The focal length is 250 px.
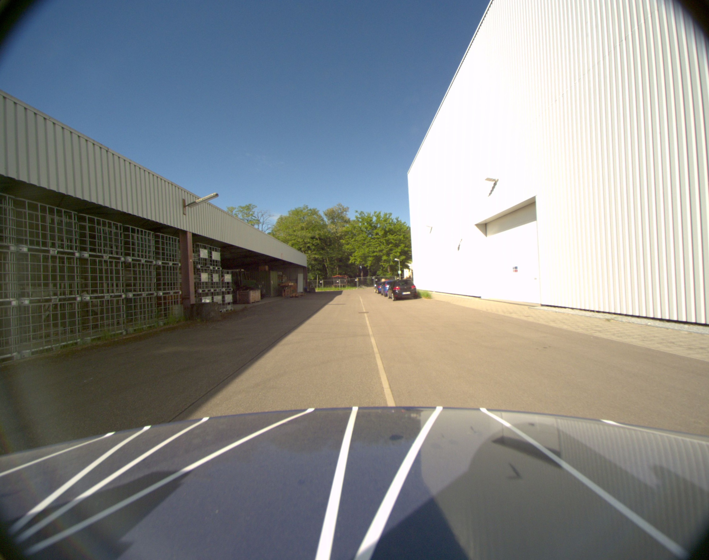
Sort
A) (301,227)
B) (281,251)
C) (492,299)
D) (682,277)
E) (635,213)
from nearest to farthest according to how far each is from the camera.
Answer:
(682,277) < (635,213) < (492,299) < (281,251) < (301,227)

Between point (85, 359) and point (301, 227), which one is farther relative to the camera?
point (301, 227)

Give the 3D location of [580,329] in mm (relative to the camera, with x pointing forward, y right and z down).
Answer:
(6389, 5756, 1190)

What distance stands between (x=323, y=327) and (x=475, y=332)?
5.06 m

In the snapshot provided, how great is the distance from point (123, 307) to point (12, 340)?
4.22 metres

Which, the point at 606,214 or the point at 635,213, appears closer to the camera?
the point at 635,213

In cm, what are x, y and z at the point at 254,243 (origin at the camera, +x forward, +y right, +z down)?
(1785, -726, -280)

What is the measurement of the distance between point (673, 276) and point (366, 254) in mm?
41969

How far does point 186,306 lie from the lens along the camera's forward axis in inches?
420

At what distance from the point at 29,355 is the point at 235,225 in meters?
10.7

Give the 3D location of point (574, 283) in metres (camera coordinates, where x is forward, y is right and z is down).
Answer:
(8.08, 7.10, 0.04)

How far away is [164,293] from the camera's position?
9363mm

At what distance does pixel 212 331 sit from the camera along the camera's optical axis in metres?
8.96

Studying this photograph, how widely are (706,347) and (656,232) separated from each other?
110 inches

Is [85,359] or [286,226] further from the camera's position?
[286,226]

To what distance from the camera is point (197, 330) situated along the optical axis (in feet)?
30.1

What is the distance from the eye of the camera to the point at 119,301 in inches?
299

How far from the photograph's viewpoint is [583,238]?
7.72 metres

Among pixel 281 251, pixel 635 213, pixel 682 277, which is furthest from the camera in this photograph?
pixel 281 251

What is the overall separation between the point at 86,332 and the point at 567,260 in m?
15.8

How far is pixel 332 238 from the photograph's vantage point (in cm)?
5572

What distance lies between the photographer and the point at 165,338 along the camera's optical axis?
788cm

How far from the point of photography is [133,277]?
30.0 feet
